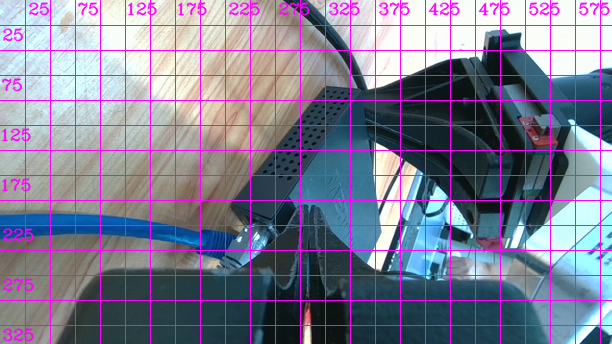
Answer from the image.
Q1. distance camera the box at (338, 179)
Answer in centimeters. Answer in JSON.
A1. {"result_cm": 18}

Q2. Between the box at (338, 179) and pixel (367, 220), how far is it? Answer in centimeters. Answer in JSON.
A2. {"result_cm": 8}

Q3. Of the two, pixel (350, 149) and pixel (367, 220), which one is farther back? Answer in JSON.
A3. {"result": "pixel (367, 220)"}

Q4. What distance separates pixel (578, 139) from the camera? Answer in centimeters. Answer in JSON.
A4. {"result_cm": 11}

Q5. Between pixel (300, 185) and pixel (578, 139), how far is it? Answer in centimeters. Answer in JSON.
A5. {"result_cm": 11}

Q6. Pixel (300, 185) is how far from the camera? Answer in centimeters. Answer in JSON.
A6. {"result_cm": 15}

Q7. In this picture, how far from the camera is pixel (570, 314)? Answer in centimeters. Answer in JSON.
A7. {"result_cm": 9}

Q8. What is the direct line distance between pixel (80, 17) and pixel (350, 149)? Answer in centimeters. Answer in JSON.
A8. {"result_cm": 14}

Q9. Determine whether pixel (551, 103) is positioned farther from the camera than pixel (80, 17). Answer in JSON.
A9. {"result": true}

